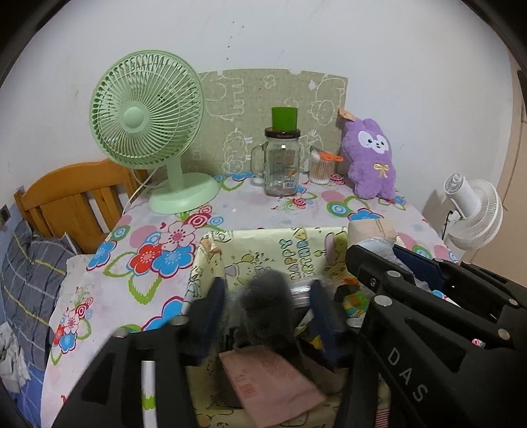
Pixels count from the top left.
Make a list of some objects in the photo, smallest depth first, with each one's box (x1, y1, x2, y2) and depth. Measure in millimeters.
1. pink paper packet: [219, 346, 326, 428], 84 mm
2. green electric fan: [90, 50, 219, 214], 221 mm
3. green plastic cup: [271, 107, 298, 132], 338 mm
4. glass mason jar: [251, 128, 301, 197], 391 mm
5. purple plush toy: [342, 119, 396, 200], 399 mm
6. patterned green board: [182, 69, 347, 174], 421 mm
7. cotton swab container: [308, 148, 343, 184], 441 mm

